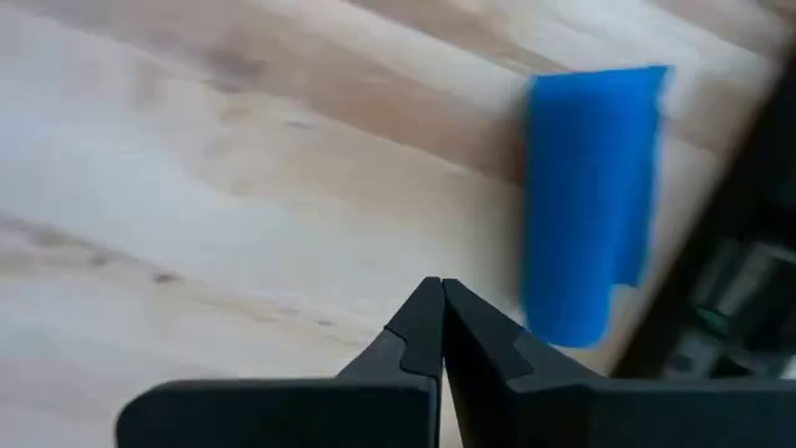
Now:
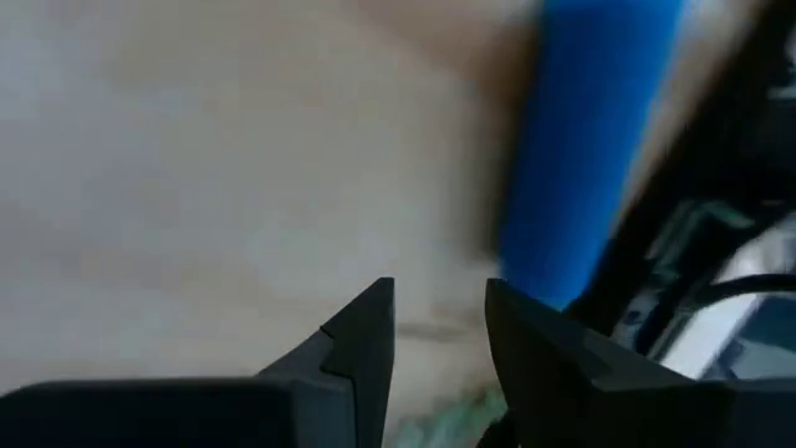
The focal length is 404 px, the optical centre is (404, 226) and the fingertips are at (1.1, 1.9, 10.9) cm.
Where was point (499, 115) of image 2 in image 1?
[502, 188]
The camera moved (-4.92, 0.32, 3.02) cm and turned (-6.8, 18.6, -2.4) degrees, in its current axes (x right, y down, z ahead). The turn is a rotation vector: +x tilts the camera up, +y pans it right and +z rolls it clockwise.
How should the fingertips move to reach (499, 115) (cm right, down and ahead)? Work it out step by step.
In image 1: (502, 188)
Lens distortion: small
Corrected for the turn = (502, 188) rotated by (6.8, -18.6, 2.4) degrees = (372, 141)
Shift in x = 372 − 499 = -127 px
Pixels from centre = 372 − 404 = -32 px
Depth = (focal length × move right − pixels from centre × move ahead) ÷ shift = (404 × (-4.92) − (-32) × 3.02) ÷ (-127) = (-1987.68 − (-96.64)) ÷ (-127) = -1891.04 ÷ (-127) = 14.9 cm
Right of the camera = (x − centre x) × depth ÷ focal length = (499 − 404) × 14.9 ÷ 404 = 3.5 cm
Down from the camera = (y − centre y) × depth ÷ focal length = (115 − 226) × 14.9 ÷ 404 = -4.1 cm
Offset = (right, down, depth) − fingertips = (3.5, -4.1, 14.9) − (1.1, 1.9, 10.9) = (2.4, -6.0, 4.0) cm
Is that point where the fingertips would close? no
